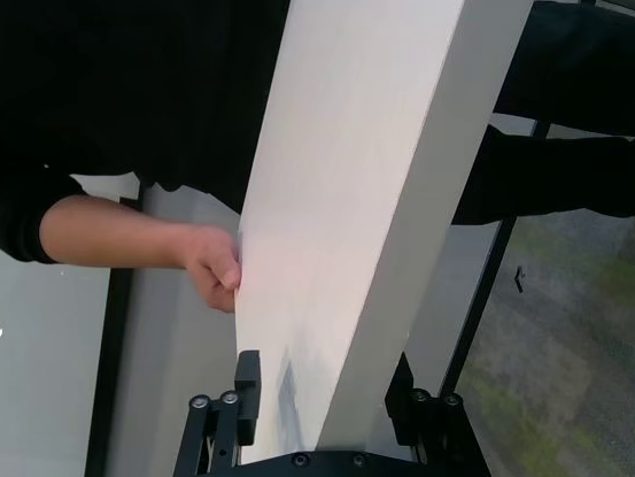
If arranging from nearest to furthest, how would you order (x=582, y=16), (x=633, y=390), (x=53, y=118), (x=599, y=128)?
(x=53, y=118) → (x=582, y=16) → (x=599, y=128) → (x=633, y=390)

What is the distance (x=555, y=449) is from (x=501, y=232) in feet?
1.88

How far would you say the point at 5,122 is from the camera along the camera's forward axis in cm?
45.5

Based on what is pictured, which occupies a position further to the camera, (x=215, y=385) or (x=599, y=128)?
(x=215, y=385)

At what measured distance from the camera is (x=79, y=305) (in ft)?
3.62

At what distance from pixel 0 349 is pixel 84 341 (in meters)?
0.20

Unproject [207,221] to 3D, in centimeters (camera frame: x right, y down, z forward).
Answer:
(-27.9, -4.3, 112.5)

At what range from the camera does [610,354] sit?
0.93 meters

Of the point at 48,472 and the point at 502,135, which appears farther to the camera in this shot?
the point at 48,472

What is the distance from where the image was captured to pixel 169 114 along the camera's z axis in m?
0.49

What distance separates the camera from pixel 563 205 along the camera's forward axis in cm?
76.2

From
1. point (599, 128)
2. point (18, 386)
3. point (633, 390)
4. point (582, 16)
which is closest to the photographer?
point (582, 16)

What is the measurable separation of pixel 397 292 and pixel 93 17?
1.434 feet

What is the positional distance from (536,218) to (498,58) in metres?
1.24

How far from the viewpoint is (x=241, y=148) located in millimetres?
552

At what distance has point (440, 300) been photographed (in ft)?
4.41

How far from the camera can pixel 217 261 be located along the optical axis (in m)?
0.42

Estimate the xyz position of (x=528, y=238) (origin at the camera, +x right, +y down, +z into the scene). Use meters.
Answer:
(0.561, 0.001, 1.227)

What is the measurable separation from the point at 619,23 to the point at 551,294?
68.3 cm

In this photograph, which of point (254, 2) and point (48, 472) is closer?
point (254, 2)

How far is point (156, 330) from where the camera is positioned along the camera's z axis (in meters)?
1.17

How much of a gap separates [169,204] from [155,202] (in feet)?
0.11

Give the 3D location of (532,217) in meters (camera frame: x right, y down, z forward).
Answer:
(0.570, -0.054, 1.228)
